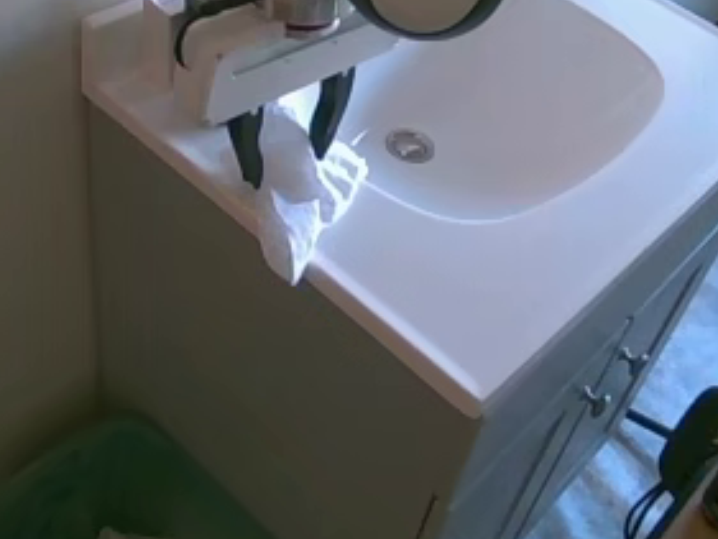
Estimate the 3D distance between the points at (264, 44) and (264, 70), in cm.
2.3
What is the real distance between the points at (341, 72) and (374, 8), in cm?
22.1
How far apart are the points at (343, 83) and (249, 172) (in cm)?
10.5
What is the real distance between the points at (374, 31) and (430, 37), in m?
0.198
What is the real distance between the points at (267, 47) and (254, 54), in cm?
1.1
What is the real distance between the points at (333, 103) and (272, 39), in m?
0.120
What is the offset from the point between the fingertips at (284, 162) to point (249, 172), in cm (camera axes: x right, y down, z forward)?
-2.7, 0.8, -4.1
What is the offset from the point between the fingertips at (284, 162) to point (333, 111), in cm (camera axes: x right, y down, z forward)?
4.1, -4.2, -2.0
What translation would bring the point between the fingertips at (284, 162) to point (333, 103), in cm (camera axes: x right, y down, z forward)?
4.1, -4.8, -2.7
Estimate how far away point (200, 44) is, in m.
0.698
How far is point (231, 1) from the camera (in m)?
0.698
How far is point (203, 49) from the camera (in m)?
0.697
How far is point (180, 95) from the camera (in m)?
0.733
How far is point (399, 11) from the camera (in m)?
0.585
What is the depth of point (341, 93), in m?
0.828
